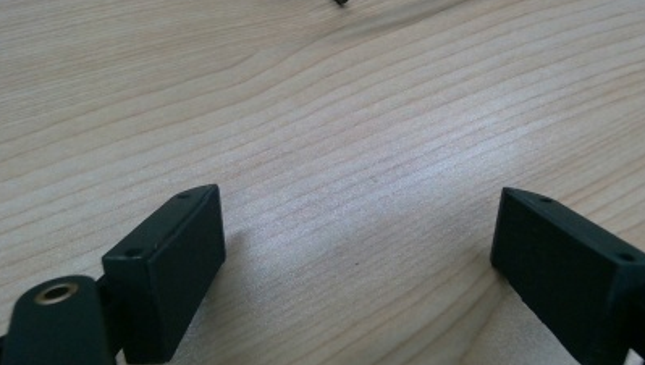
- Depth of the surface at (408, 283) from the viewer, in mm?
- The surface at (408, 283) sits about 99 millimeters away.
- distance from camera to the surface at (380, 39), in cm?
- Close to 14.8 centimeters.
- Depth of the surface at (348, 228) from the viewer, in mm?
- Its depth is about 107 millimeters.
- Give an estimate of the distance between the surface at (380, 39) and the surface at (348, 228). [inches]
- Somewhere around 3.4 inches.
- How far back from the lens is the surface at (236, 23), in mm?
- About 153 millimeters from the camera.
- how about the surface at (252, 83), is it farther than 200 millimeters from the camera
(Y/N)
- N
